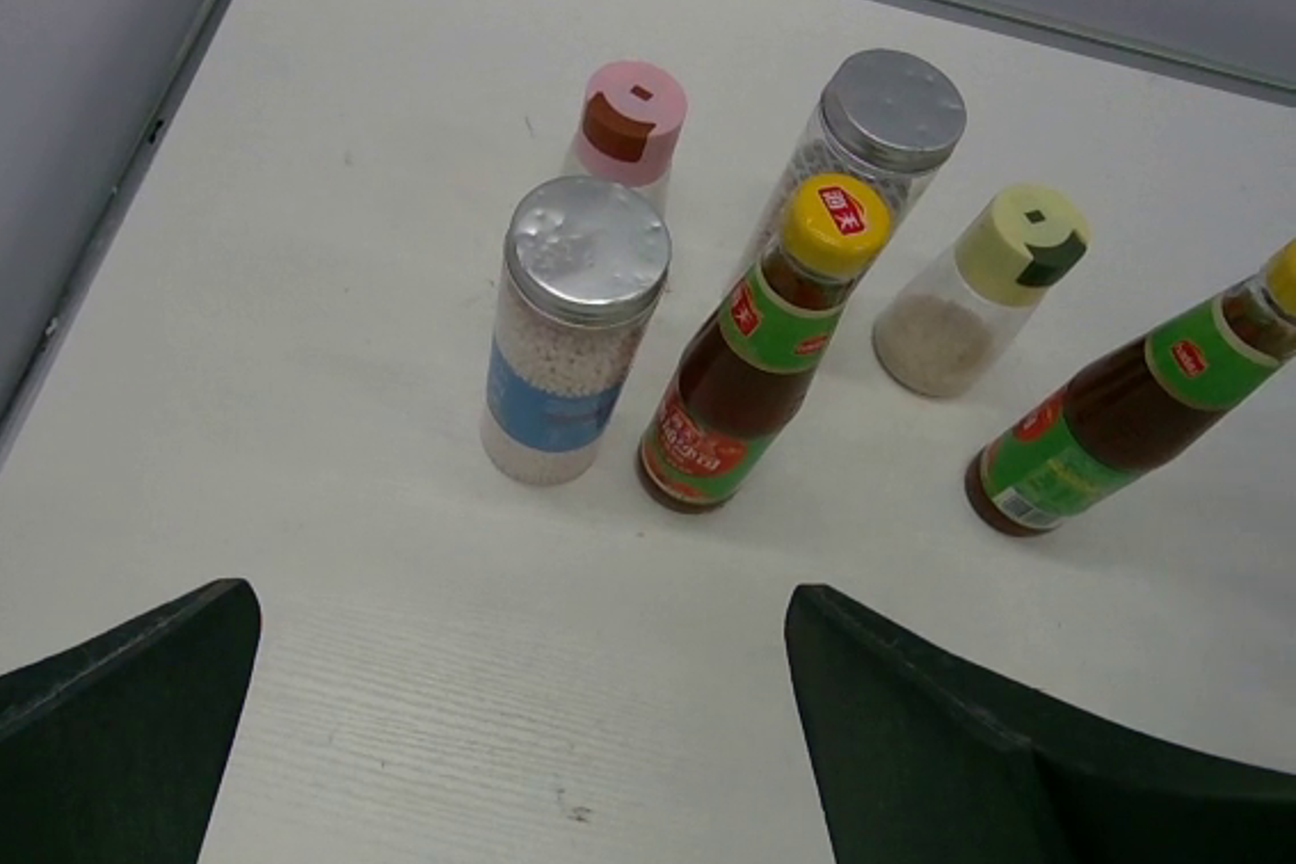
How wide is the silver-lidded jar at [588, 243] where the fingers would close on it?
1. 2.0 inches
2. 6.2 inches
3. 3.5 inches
1
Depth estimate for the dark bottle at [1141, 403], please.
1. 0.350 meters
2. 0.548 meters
1
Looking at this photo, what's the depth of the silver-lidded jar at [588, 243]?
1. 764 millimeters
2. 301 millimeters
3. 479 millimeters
2
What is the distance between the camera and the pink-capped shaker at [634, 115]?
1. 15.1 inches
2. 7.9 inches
1
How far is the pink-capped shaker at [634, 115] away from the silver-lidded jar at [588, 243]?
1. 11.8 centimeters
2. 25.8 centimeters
1
